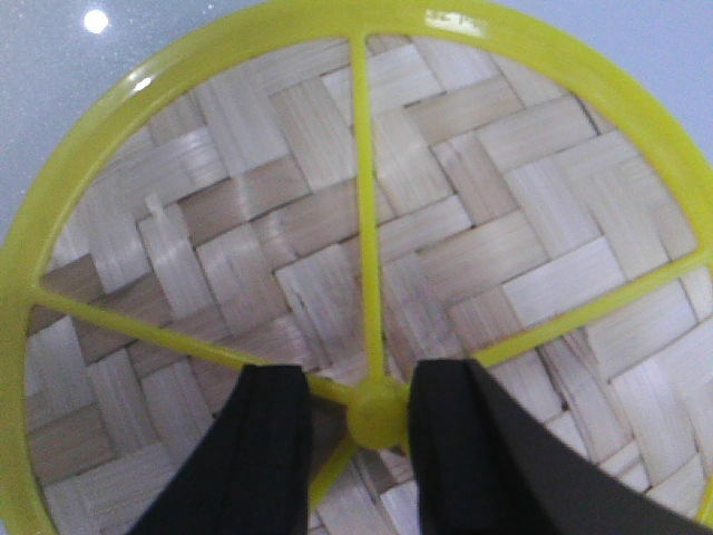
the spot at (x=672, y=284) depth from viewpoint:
0.146 m.
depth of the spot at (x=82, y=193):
0.148 m.
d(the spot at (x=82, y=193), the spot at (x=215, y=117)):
0.041 m.
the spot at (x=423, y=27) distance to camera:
0.151 m.
